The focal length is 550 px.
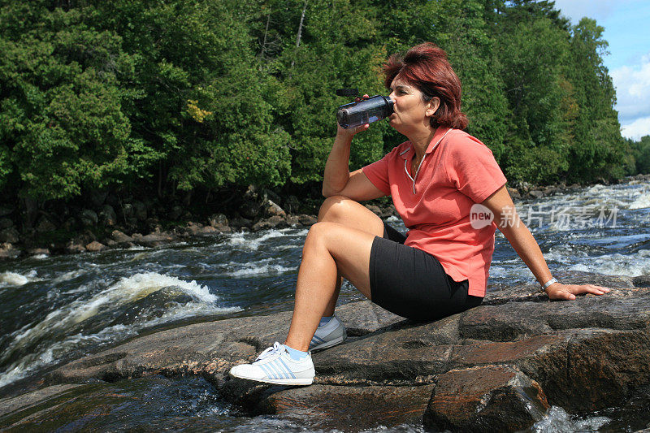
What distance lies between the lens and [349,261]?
9.55 ft

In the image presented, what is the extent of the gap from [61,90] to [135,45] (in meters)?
3.69

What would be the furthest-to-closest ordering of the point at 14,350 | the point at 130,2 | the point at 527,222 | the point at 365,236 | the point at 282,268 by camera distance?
1. the point at 130,2
2. the point at 527,222
3. the point at 282,268
4. the point at 14,350
5. the point at 365,236

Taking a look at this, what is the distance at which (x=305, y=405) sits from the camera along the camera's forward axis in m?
2.77

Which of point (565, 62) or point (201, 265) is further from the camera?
point (565, 62)

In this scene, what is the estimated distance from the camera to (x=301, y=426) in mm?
2539

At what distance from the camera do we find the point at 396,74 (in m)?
3.19

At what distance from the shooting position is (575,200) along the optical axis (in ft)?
67.3

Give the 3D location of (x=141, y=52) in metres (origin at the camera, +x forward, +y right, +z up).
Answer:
(19.39, -6.41, 5.74)

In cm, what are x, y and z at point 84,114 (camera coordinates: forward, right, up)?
(1650, -714, 305)

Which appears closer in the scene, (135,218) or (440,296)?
(440,296)

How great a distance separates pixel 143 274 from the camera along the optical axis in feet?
28.2

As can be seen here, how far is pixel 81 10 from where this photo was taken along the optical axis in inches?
707

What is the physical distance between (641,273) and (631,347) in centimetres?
437

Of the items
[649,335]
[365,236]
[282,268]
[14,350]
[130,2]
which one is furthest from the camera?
[130,2]

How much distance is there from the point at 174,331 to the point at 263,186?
20.4 metres

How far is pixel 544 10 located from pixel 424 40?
116ft

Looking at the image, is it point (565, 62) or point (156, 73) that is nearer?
point (156, 73)

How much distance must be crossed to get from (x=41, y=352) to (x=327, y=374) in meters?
4.08

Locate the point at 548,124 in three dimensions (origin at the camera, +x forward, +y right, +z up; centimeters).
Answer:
(4247, 1714, 703)

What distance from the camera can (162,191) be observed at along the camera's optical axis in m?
22.9

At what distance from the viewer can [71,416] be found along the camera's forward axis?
3.02m

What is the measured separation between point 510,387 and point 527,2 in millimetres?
67261
